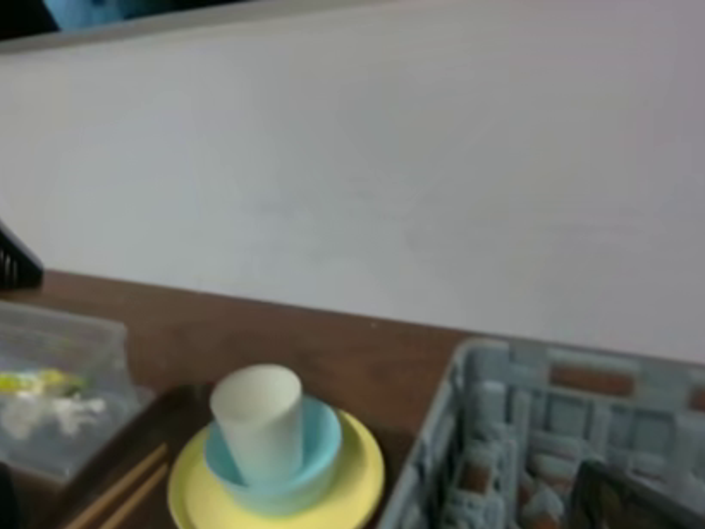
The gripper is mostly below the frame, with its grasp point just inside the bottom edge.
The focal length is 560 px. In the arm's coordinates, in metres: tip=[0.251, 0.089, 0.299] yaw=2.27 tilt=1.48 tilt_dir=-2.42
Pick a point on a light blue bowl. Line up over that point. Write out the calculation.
Light blue bowl: at (282, 498)
Going straight down, the gripper lands: below the picture
Offset right in the picture ≈ -0.054 m
Offset up in the picture ≈ 0.235 m
Picture right, in the arm's axes = (cos(yaw), sin(yaw)) = (cos(2.27), sin(2.27)) = (-0.644, 0.765)
Picture up, in the arm's axes = (-sin(yaw), cos(yaw)) = (-0.765, -0.644)
Move = offset right · picture right + offset up · picture up = -0.054 · (-0.644, 0.765) + 0.235 · (-0.765, -0.644) = (-0.145, -0.193) m
Target = tip + move = (0.251, 0.089) + (-0.145, -0.193) = (0.106, -0.104) m
Length of the move = √((-0.145)² + (-0.193)²) = 0.241 m
Lined up to begin with (within 0.02 m)? 0.241 ≥ 0.02, so no
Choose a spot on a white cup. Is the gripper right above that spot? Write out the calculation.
White cup: at (257, 395)
Going straight down, the gripper lands: below the picture
Offset right in the picture ≈ -0.070 m
Offset up in the picture ≈ 0.313 m
Picture right, in the arm's axes = (cos(yaw), sin(yaw)) = (cos(2.27), sin(2.27)) = (-0.644, 0.765)
Picture up, in the arm's axes = (-sin(yaw), cos(yaw)) = (-0.765, -0.644)
Move = offset right · picture right + offset up · picture up = -0.070 · (-0.644, 0.765) + 0.313 · (-0.765, -0.644) = (-0.194, -0.255) m
Target = tip + move = (0.251, 0.089) + (-0.194, -0.255) = (0.057, -0.166) m
Length of the move = √((-0.194)² + (-0.255)²) = 0.320 m
Lined up (within 0.02 m)? 0.320 ≥ 0.02, so no
